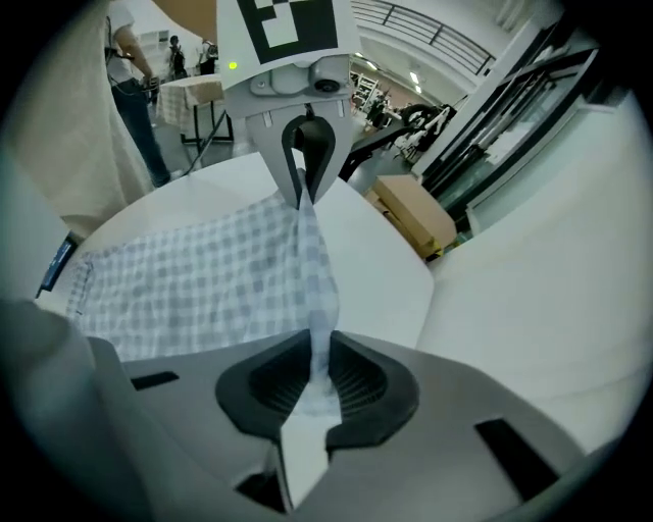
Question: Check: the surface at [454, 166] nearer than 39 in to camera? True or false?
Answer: false

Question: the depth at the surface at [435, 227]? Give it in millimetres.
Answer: 390 mm

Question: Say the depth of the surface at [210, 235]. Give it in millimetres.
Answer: 208 mm

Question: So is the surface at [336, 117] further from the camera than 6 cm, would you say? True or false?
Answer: true

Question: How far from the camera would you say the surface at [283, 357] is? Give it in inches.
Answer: 2.7 in

